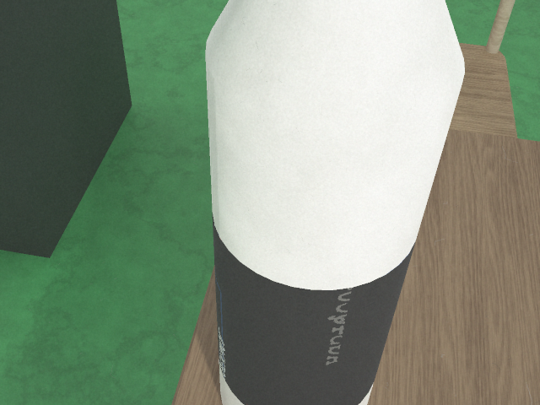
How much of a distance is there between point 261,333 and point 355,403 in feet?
0.284

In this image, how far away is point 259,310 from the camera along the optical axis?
0.883ft

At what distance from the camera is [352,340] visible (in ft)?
0.918

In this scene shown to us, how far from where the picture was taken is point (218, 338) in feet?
1.096

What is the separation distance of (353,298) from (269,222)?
0.052 metres

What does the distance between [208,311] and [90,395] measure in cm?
101.1

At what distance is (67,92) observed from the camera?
1519 millimetres

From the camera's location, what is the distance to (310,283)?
24.5 cm

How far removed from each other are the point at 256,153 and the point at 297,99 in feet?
0.087

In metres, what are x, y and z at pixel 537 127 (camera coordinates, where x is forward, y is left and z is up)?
(1.977, -0.811, 0.226)

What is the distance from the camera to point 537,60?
7.327ft

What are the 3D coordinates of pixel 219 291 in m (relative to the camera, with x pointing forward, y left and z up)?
(0.296, 0.023, -0.040)

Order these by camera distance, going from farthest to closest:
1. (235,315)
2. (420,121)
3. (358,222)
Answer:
(235,315)
(358,222)
(420,121)

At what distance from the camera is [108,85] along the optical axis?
5.797ft

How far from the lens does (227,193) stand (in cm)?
23.8

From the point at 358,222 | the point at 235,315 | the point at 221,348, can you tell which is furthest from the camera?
the point at 221,348

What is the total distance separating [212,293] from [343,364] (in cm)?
15.9

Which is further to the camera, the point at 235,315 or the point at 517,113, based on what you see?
the point at 517,113

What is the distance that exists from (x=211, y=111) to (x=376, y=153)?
2.39 inches

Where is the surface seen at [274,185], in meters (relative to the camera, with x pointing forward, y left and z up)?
(0.215, -0.002, 0.006)

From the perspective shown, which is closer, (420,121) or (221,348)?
(420,121)

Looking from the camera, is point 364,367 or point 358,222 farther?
point 364,367

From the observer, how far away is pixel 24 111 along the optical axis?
4.383 ft
